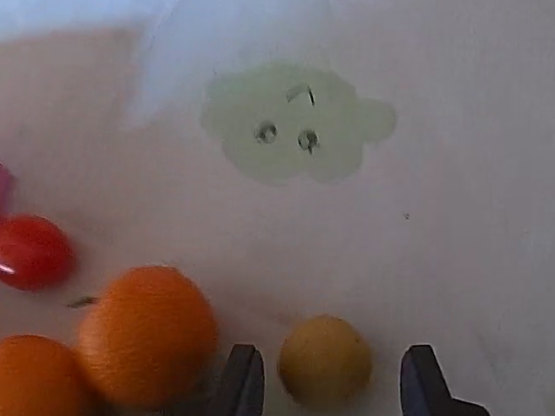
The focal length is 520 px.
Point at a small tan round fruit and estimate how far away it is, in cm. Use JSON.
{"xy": [325, 364], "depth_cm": 12.5}
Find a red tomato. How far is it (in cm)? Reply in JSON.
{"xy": [29, 250], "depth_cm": 14.6}
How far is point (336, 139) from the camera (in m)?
0.164
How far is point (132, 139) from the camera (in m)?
0.179
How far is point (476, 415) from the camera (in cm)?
9.2
